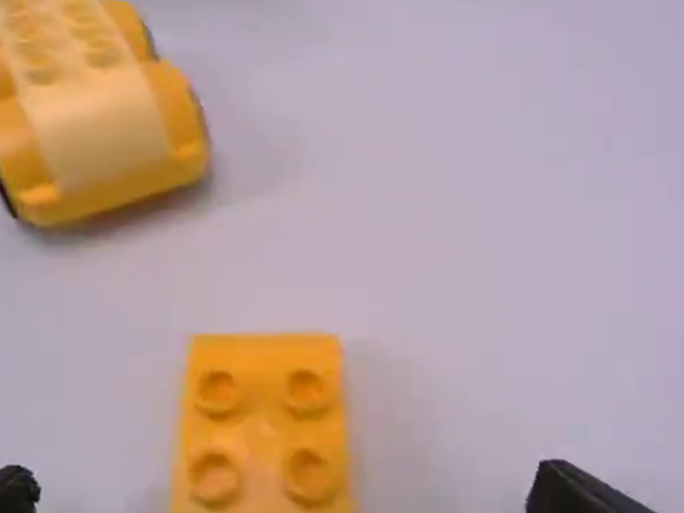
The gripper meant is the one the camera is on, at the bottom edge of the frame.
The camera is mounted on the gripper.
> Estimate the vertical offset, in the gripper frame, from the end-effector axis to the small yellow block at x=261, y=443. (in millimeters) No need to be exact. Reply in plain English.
Aligning the fingers with the small yellow block at x=261, y=443, as seen in the wrist camera, takes a vertical move of 8 millimeters up.
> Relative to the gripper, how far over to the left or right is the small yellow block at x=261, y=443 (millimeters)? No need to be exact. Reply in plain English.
The left/right displacement of the small yellow block at x=261, y=443 relative to the tool tip is 4 millimeters to the left.
